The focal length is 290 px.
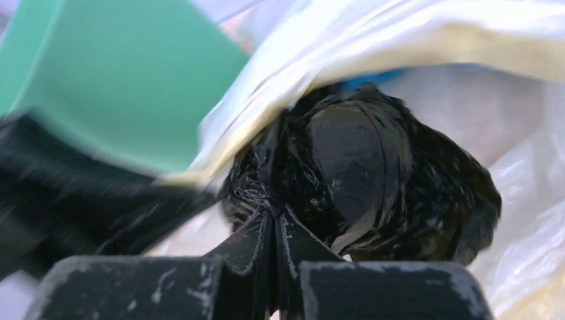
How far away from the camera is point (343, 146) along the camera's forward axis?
139mm

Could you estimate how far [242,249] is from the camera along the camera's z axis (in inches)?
3.17

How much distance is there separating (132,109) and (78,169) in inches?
4.54

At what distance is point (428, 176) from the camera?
0.15m

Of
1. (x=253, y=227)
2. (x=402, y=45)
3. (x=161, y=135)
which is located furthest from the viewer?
(x=161, y=135)

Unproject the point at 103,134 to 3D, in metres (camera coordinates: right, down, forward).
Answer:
(-0.156, -0.024, 0.249)

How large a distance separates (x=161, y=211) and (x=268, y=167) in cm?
9.8

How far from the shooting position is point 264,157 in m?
0.14

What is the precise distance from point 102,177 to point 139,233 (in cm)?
4.8

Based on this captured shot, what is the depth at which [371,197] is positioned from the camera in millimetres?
132

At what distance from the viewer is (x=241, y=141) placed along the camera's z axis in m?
0.16

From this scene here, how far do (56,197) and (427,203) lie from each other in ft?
0.62

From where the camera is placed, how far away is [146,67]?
0.828 feet

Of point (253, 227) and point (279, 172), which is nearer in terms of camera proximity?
point (253, 227)

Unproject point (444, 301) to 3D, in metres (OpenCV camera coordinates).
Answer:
(0.017, 0.015, 0.031)

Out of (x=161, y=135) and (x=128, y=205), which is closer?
(x=128, y=205)

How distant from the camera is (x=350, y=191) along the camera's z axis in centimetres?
13.1

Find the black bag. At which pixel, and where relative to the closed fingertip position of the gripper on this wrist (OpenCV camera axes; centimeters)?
(373,173), offset (4.6, -1.5, -1.5)
